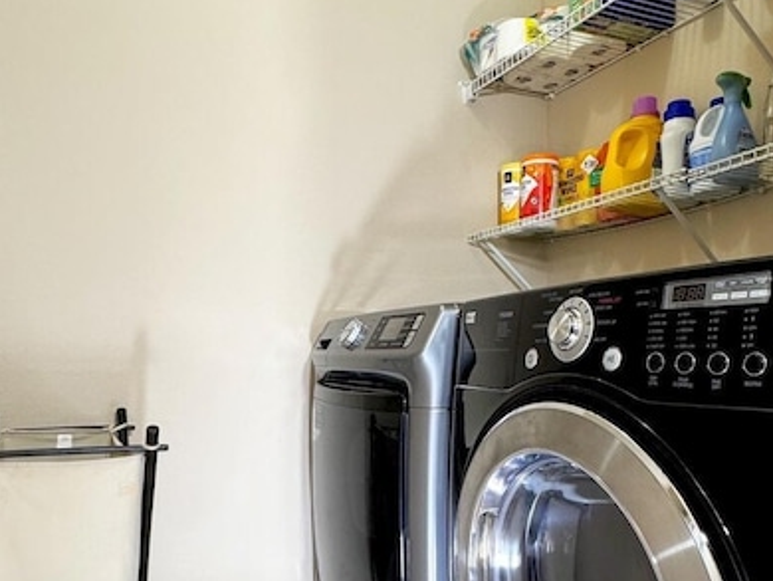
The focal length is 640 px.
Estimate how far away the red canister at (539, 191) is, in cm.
186.6
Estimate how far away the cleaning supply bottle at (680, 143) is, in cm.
143.5
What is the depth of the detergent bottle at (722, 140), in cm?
132.2
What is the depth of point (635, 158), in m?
1.585
